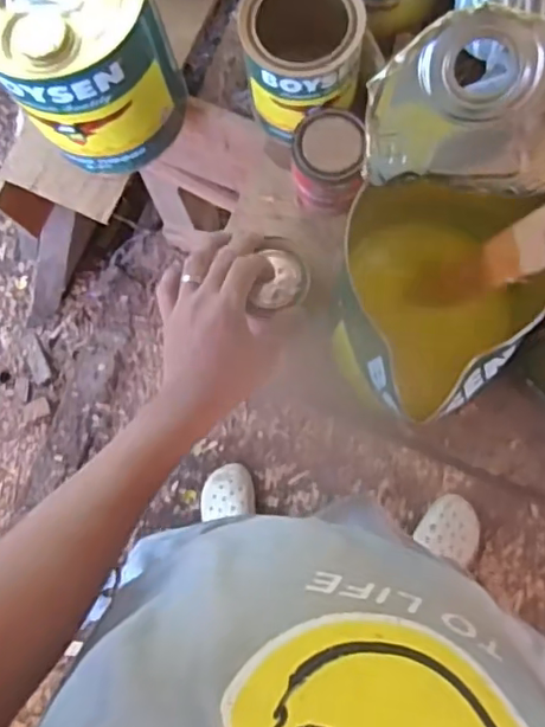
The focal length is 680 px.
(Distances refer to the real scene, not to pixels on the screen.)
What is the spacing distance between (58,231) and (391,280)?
0.834m

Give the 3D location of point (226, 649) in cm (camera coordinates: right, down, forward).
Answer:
(-2.0, 12.5, 31.0)

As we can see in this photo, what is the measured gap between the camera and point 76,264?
1.483m

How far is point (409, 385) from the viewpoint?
627 millimetres

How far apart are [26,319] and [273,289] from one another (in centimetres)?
111.4

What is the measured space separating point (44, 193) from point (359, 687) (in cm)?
62.1

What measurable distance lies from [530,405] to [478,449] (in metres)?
0.061

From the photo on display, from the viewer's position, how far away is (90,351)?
1397 mm

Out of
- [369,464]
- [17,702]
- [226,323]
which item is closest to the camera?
[17,702]

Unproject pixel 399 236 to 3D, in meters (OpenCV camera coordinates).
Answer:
(0.111, -0.112, 0.588)

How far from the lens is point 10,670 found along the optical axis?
393 millimetres

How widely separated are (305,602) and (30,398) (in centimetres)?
128.3

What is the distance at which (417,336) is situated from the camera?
61.4cm

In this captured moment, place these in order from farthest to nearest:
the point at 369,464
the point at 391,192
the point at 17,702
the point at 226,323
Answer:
the point at 369,464, the point at 391,192, the point at 226,323, the point at 17,702

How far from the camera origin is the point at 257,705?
0.278 m

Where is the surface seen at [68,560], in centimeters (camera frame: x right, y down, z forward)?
(-12.7, 12.2, 43.5)

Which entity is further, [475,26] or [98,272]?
[98,272]

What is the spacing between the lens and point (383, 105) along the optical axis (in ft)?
1.353

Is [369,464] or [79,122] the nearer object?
[79,122]

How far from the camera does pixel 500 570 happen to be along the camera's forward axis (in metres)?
1.308

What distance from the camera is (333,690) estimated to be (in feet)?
0.947

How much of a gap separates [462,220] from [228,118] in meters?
0.325

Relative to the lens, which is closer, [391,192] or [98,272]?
[391,192]
